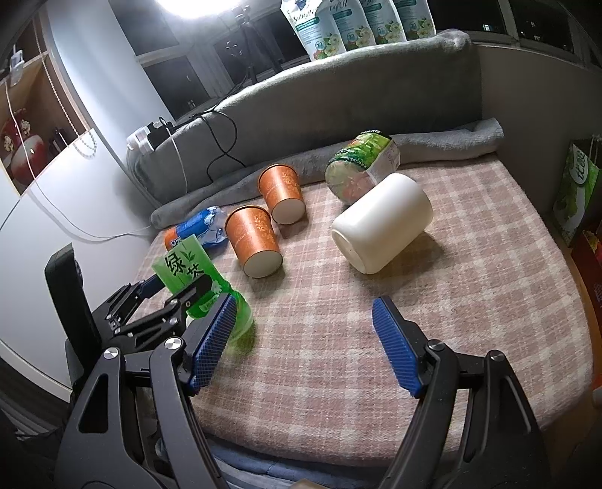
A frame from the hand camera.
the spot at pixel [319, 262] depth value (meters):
0.286
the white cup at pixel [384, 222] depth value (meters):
0.203
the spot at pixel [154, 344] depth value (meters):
0.128
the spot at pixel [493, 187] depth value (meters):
0.237
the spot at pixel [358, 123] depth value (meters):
0.356
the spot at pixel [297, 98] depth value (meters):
0.339
